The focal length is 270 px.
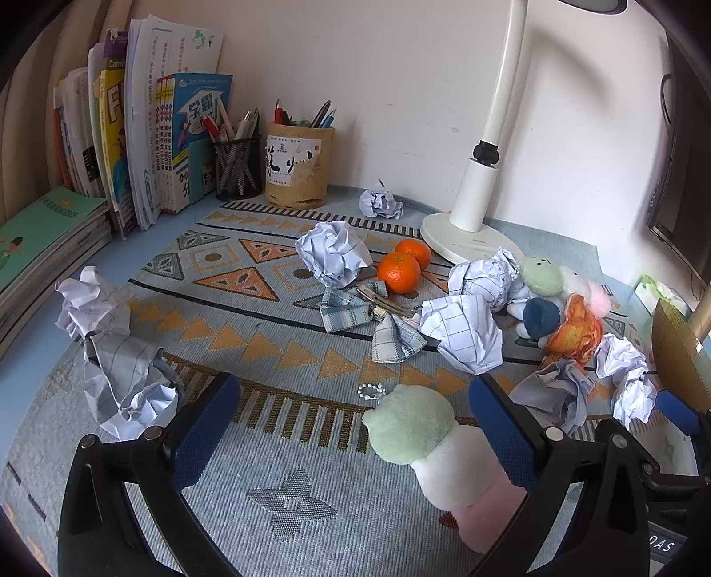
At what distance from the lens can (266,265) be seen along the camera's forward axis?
0.260 m

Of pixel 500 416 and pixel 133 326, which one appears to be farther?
pixel 133 326

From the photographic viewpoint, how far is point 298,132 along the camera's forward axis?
0.304m

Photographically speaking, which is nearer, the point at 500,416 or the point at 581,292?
the point at 500,416

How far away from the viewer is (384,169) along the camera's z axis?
40.7 cm

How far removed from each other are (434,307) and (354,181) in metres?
0.310

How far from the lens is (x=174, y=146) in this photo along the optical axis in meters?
0.271

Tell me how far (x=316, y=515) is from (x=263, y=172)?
0.466 metres

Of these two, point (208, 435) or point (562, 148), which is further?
point (562, 148)

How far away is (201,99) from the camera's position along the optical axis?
0.277 m

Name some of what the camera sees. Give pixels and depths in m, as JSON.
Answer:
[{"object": "hair clip", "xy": [373, 320], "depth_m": 0.221}]

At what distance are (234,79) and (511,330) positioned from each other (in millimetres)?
549

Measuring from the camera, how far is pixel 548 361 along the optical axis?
179mm

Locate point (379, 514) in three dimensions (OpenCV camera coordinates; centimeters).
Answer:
(1.4, 11.2, 10.7)

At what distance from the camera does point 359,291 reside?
8.72 inches

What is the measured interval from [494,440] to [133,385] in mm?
154

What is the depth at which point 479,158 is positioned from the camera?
1.008 feet

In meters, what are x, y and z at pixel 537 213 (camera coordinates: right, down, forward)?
(0.336, -0.151, 0.396)
